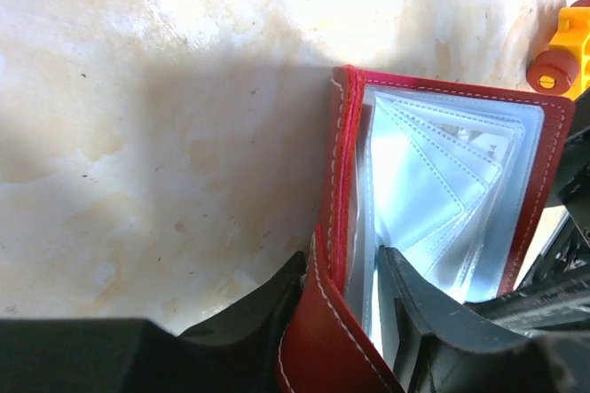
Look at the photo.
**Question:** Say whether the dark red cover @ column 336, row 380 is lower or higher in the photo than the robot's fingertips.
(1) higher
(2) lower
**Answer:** 2

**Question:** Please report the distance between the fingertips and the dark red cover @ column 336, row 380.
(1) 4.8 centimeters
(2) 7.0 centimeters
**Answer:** 2

